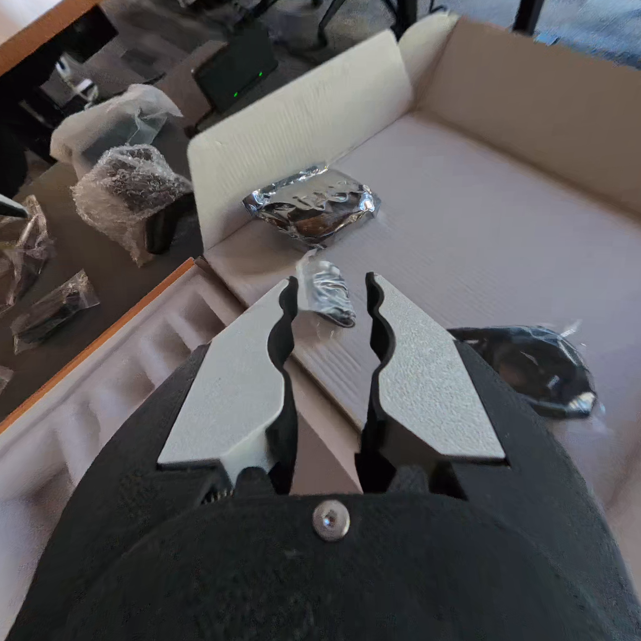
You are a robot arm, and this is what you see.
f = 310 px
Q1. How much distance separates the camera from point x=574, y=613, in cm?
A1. Approximately 4.1 cm

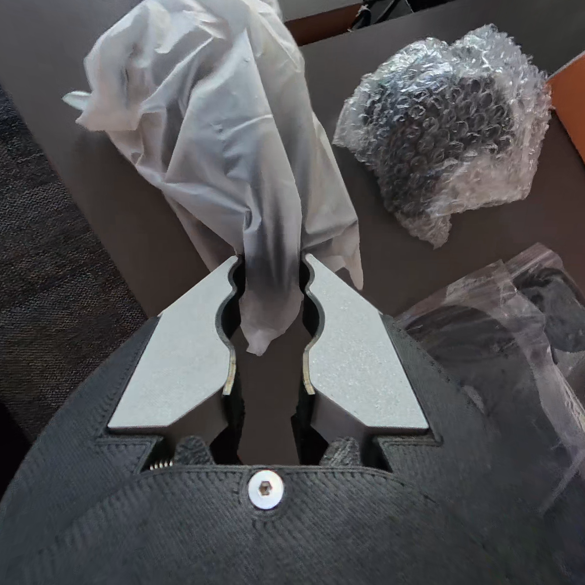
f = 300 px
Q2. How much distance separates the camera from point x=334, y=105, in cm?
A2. Approximately 21.9 cm

